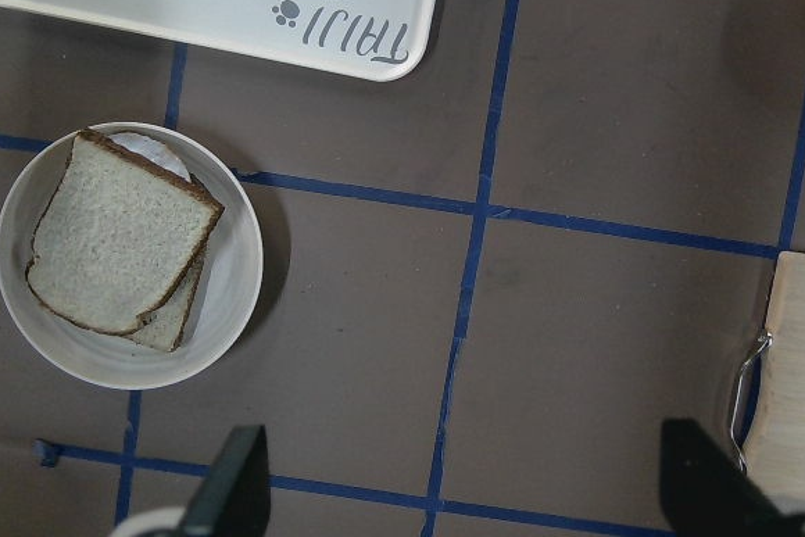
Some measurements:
Based on the photo, is the bread at <124, 228> narrow enough to grip with fingers that open to 5.9 centimeters? No.
In this photo, which way must the plate at <111, 362> travel vertically to reach the bread at <124, 228>: up or down? Up.
In the image, going from the dark brown crust at <195, 189> to the plate at <111, 362>, is the direction up or down? Down.
Horizontally speaking, does the plate at <111, 362> need to move left or right to be in the middle of the image? Right.
